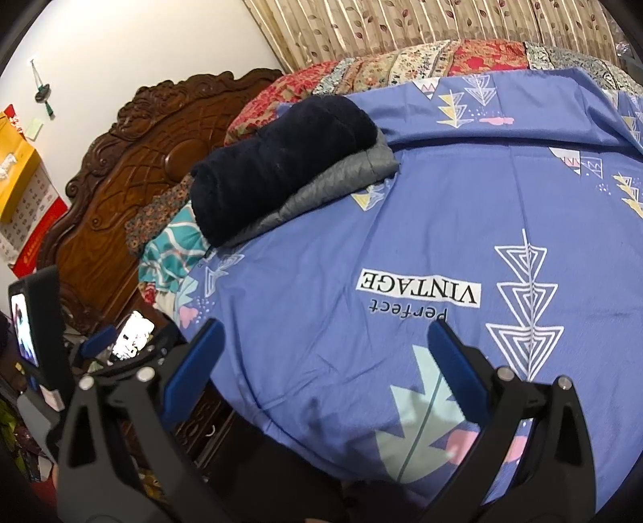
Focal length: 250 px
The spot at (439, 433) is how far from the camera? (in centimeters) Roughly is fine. 17 cm.
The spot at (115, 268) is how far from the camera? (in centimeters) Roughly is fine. 67 cm.
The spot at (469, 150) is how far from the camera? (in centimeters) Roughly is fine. 43 cm.
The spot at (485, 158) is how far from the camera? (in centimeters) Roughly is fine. 40 cm.
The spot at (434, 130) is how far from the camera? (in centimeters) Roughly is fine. 48 cm.
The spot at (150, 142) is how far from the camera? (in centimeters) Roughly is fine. 74 cm.
